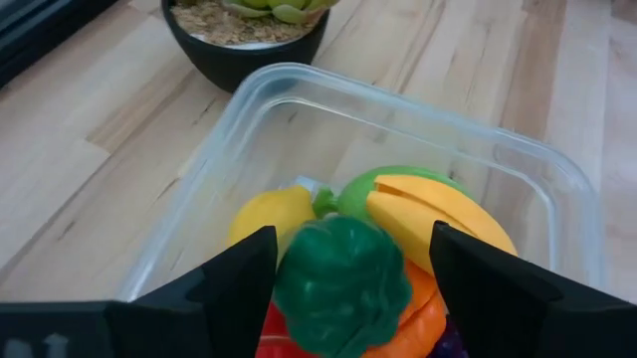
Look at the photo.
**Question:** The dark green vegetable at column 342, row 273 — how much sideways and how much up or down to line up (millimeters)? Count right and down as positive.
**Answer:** (-4, 4)

